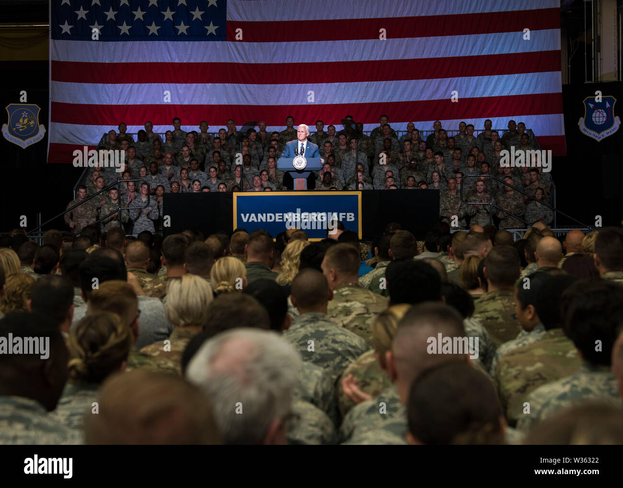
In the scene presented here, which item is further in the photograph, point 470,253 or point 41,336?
point 470,253

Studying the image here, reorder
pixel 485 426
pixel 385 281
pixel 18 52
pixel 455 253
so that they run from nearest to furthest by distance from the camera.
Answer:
pixel 485 426, pixel 385 281, pixel 455 253, pixel 18 52

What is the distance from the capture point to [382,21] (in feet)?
48.4

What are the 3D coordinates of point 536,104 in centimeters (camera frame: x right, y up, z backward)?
(474, 293, -1464)

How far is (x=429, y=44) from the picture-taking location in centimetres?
1471

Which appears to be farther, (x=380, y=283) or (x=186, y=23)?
(x=186, y=23)

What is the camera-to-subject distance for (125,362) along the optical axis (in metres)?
2.39

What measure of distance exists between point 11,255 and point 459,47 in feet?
39.1

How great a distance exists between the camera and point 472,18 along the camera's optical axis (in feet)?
47.9

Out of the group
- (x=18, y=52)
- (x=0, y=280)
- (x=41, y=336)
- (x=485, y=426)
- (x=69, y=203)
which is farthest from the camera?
(x=18, y=52)

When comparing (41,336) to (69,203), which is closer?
(41,336)

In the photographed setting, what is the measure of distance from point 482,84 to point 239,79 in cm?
519

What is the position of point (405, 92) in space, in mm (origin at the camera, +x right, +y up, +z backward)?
(2009, 3226, -14828)

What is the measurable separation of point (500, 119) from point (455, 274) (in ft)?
33.5

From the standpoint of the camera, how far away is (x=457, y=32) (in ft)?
48.1

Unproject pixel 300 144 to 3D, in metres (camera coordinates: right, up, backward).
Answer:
(-0.17, 1.54, -10.75)

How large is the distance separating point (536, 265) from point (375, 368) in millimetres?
3370

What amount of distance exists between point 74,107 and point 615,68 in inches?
472

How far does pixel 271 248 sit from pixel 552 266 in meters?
2.23

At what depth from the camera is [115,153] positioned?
1369 centimetres

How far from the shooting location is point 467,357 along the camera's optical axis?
2.57 metres

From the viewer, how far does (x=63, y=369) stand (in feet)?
6.98

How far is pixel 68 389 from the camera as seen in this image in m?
2.38
